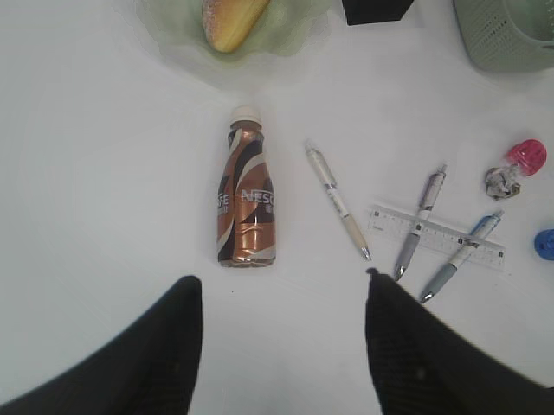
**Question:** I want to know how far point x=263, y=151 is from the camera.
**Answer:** Around 44.1 cm

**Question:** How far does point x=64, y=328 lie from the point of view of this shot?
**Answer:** Around 40.6 cm

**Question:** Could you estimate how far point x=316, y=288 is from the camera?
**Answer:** Around 45.3 cm

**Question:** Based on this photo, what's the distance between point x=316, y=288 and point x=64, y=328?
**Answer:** Around 24.8 cm

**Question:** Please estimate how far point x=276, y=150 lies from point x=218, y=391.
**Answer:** Around 25.5 cm

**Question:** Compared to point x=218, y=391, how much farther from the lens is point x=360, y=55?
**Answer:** Around 10.3 cm

